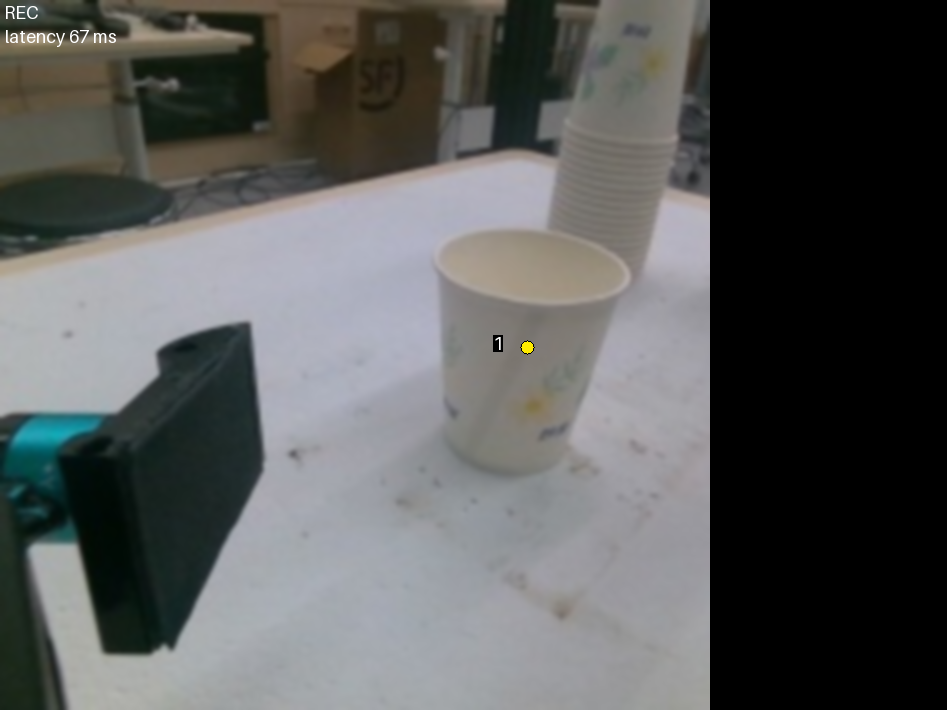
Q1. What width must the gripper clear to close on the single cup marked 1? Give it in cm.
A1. Roughly 6 cm.

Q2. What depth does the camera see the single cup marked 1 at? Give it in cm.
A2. Estimated at 22 cm.

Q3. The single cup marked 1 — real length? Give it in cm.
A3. It's about 10 cm long.

